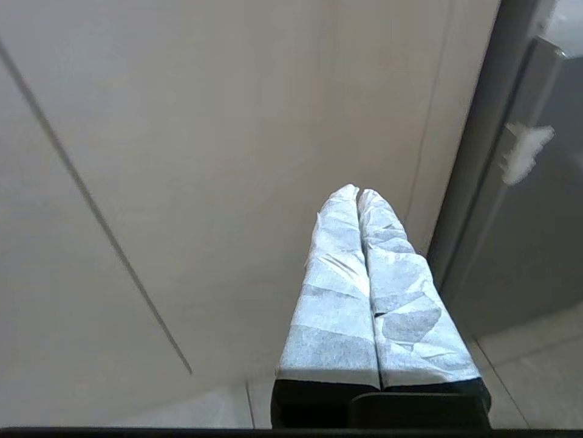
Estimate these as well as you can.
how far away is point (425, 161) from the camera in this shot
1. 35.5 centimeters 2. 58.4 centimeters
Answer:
2. 58.4 centimeters
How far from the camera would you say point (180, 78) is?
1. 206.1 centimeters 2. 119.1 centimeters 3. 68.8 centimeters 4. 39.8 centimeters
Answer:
4. 39.8 centimeters
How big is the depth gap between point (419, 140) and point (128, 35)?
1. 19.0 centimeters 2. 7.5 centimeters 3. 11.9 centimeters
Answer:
1. 19.0 centimeters
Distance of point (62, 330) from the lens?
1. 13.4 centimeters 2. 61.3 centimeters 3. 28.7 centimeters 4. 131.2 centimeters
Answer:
2. 61.3 centimeters
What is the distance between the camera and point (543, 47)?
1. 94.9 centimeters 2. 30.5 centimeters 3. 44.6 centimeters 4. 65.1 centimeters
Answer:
3. 44.6 centimeters
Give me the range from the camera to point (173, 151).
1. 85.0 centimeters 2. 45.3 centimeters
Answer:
2. 45.3 centimeters
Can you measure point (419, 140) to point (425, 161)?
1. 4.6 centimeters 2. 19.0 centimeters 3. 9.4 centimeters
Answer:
1. 4.6 centimeters
